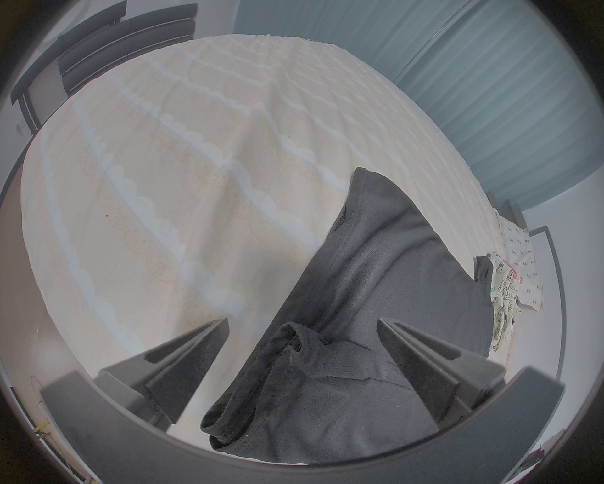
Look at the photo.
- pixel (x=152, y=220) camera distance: 9.6 cm
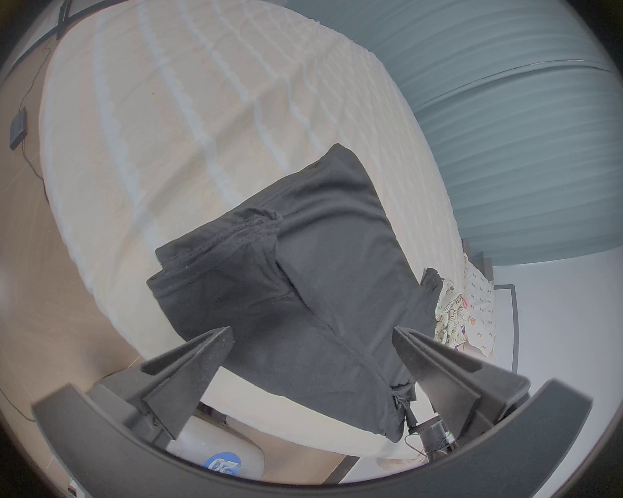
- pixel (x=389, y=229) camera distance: 31.1 cm
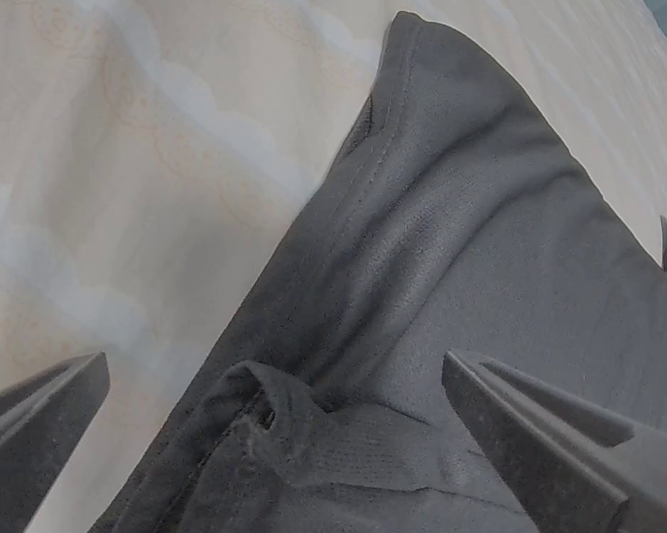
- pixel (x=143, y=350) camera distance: 10.6 cm
